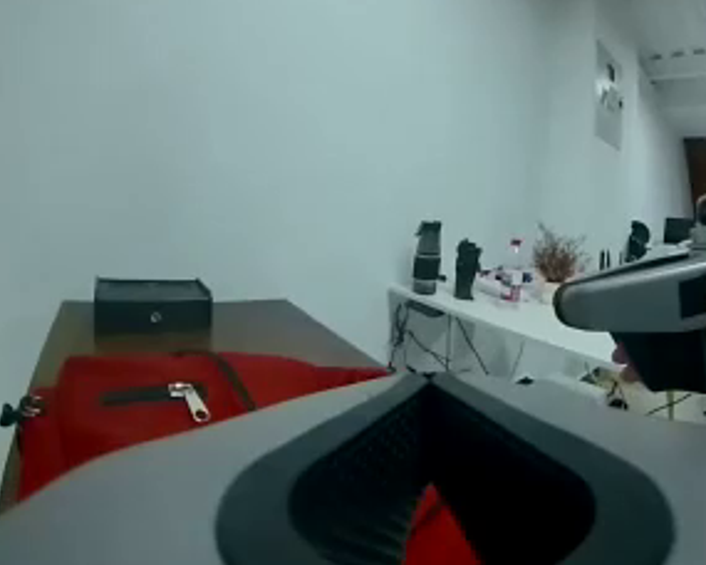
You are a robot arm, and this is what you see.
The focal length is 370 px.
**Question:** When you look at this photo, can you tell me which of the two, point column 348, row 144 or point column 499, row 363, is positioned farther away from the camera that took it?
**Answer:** point column 499, row 363

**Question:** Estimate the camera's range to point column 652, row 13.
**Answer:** about 1.93 meters

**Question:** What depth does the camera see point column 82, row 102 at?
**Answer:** about 0.74 meters

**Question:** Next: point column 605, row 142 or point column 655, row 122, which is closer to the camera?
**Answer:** point column 605, row 142

